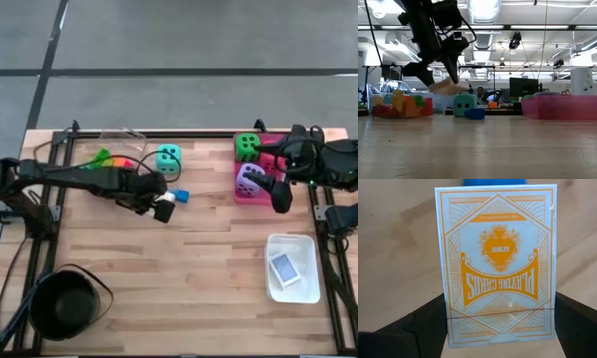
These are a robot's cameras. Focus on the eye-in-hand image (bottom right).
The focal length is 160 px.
- Tell me the sideways distance I'd have to cover to line up with the card pack at (496,264). [centimeters] Return JSON. Use signs: + is right.
- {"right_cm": -0.4}
